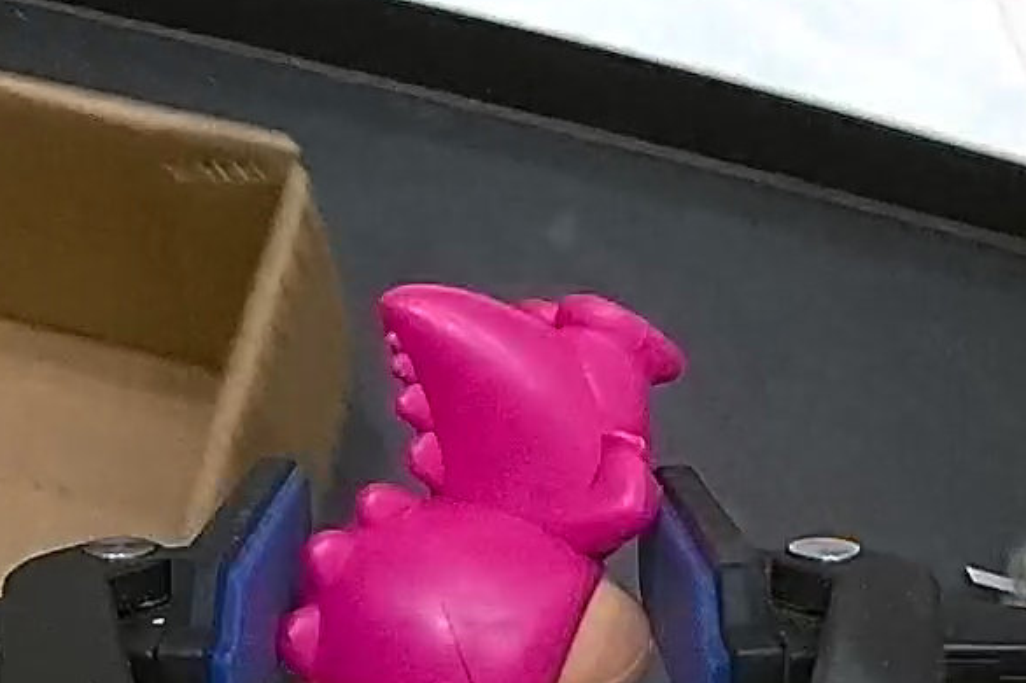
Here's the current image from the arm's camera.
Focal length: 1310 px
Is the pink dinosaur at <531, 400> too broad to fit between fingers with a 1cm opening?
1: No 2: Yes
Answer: 2
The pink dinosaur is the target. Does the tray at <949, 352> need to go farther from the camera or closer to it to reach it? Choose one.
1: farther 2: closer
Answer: 2
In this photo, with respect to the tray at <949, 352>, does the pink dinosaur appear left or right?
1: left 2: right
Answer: 1
